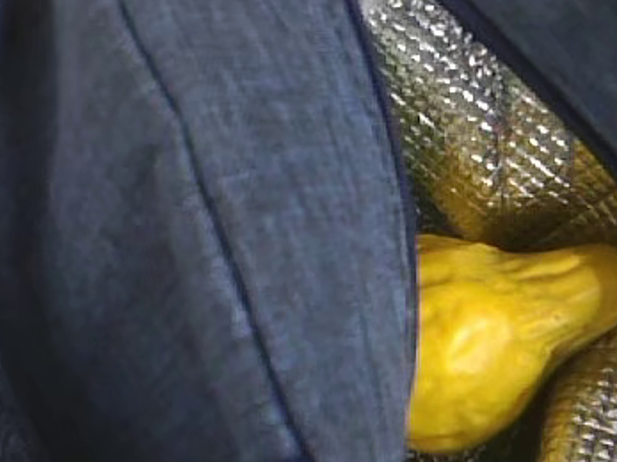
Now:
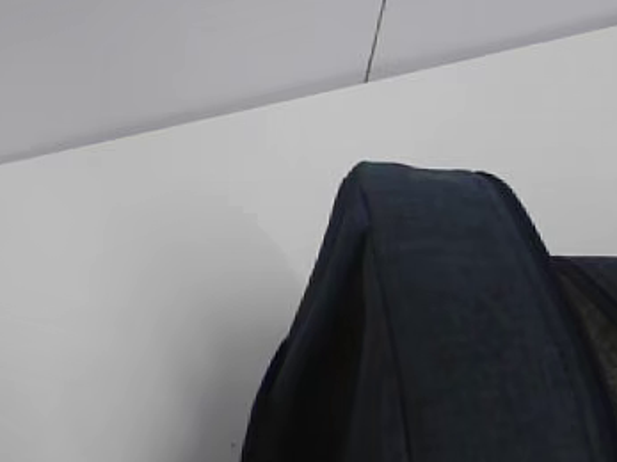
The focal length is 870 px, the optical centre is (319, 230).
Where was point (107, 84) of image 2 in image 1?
out of view
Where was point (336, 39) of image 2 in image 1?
out of view
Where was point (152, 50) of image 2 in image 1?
out of view
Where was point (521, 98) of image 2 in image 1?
out of view
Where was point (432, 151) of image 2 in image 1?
out of view
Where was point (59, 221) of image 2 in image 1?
out of view
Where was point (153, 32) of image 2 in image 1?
out of view
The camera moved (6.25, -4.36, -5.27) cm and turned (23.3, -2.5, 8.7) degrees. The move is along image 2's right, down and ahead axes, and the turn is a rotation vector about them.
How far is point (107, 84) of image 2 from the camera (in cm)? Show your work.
Same point in image 1: out of view, so can't triangulate
Estimated depth ≈ 51.8 cm
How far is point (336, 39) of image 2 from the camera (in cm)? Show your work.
Same point in image 1: out of view, so can't triangulate
Estimated depth ≈ 59.0 cm
